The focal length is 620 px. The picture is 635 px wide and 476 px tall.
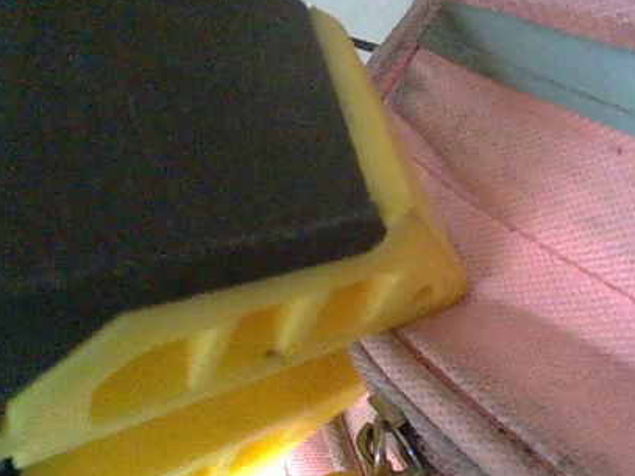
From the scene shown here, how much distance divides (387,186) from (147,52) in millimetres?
25

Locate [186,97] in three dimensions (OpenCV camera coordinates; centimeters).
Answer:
(-1.1, -1.2, 5.7)

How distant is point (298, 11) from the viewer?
7.4 cm

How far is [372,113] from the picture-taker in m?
0.068

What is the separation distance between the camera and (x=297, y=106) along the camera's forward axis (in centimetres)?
6.3

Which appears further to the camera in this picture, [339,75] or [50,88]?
[339,75]

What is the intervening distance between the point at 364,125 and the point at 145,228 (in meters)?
0.029

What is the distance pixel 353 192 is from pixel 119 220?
0.071 feet

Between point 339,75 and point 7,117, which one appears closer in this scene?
point 7,117

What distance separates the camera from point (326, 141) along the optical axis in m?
0.062

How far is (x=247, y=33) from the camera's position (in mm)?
67

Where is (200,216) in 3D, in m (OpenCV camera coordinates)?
(-0.009, -0.002, 0.048)

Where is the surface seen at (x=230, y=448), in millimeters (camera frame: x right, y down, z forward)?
(-12, 28, 81)

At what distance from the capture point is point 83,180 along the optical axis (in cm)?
4.7

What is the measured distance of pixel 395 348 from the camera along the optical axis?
86 millimetres

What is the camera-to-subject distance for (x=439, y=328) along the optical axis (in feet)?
0.285

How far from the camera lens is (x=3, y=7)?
55 millimetres

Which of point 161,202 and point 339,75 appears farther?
point 339,75

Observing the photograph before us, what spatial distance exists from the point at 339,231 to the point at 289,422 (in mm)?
43
